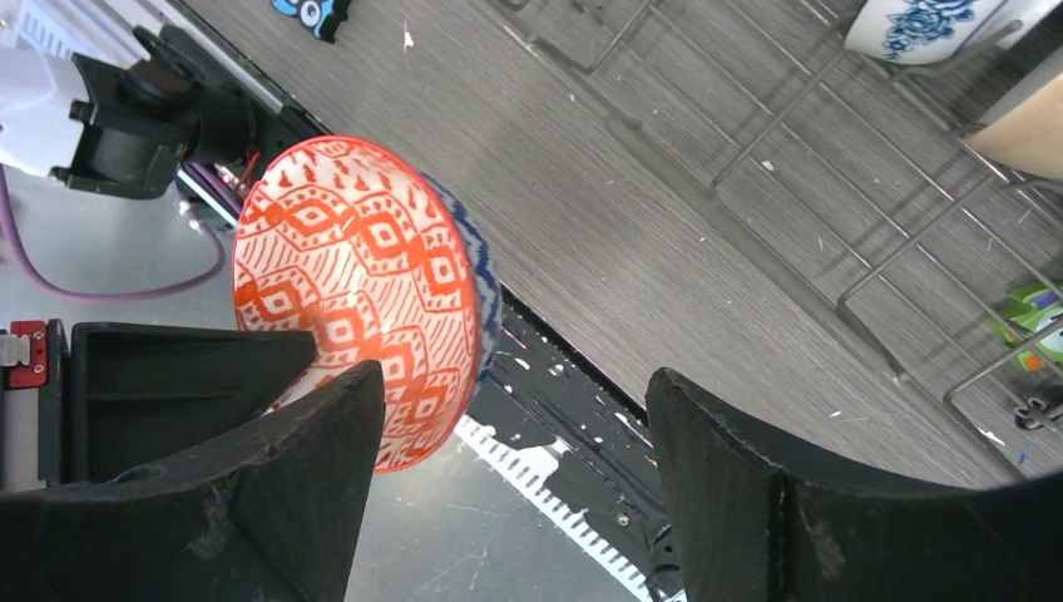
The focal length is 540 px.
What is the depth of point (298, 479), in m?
0.092
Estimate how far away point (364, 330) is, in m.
0.234
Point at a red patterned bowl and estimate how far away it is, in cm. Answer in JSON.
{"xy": [352, 272], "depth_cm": 23.1}
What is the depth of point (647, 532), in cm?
45.3
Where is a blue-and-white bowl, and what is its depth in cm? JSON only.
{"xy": [909, 31], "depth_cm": 24.0}
